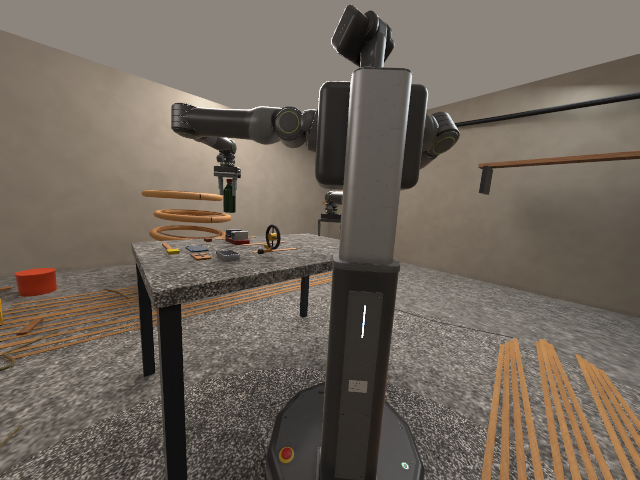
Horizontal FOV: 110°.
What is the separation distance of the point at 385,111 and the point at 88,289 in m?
3.412

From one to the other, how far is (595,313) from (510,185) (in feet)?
6.051

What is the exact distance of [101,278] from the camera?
278.4 centimetres

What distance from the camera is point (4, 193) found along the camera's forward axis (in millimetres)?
2556

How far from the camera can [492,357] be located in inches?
66.33

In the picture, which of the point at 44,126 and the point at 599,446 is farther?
the point at 44,126

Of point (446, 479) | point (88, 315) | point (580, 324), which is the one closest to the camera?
point (446, 479)

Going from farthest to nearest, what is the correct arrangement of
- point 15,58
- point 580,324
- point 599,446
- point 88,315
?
1. point 15,58
2. point 580,324
3. point 88,315
4. point 599,446

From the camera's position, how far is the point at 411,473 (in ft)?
2.235

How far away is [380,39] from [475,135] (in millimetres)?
3930

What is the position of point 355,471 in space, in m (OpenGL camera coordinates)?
(0.095, -0.618, -0.599)

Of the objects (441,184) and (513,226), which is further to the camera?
(441,184)

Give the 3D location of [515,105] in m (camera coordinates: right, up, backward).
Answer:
(2.806, 1.930, -3.217)

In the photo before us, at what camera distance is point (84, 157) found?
2.929 metres

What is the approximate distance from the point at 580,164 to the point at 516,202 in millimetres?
728

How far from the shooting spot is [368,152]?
0.498m

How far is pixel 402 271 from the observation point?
3.926 m

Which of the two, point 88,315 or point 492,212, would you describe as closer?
point 88,315

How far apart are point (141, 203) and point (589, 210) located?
6.072 meters

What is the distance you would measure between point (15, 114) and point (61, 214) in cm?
114.7

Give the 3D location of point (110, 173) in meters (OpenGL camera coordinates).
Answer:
(-2.912, 0.924, -3.116)

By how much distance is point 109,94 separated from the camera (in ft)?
9.830

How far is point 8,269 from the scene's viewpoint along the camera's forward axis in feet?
8.706
